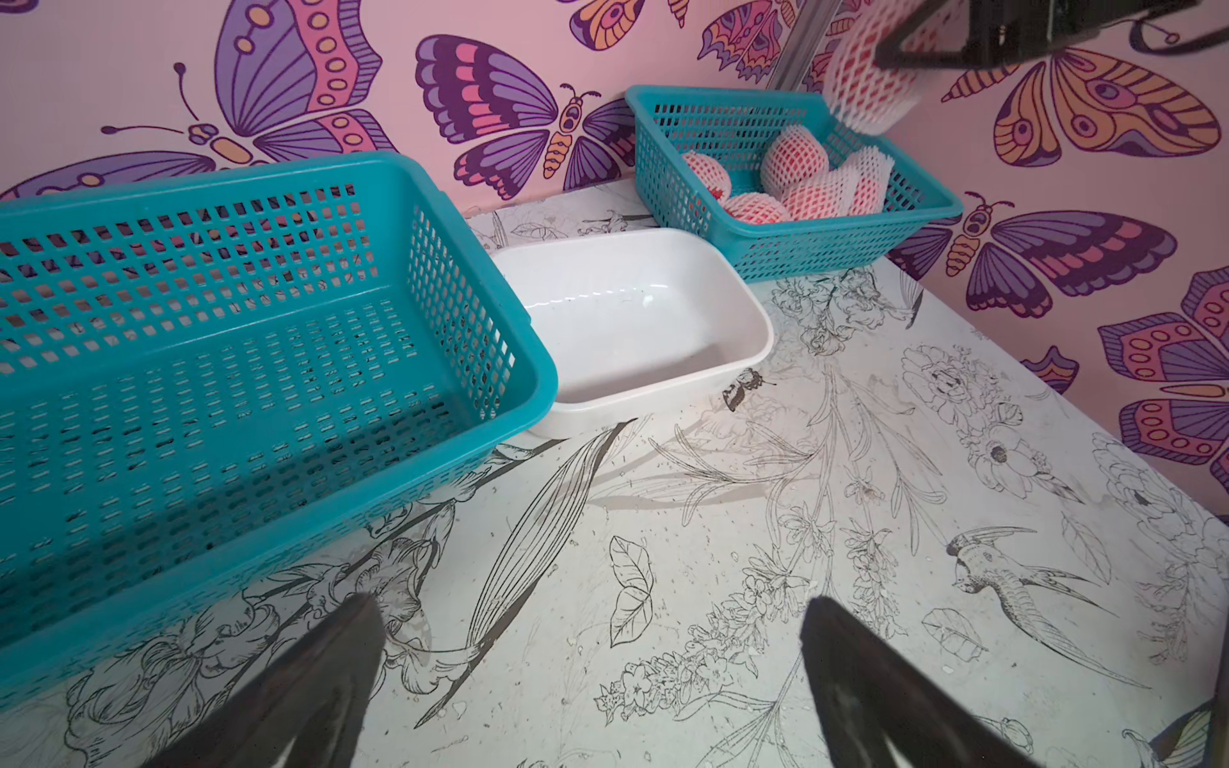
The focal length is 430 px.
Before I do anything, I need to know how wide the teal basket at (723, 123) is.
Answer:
About 37.6cm.
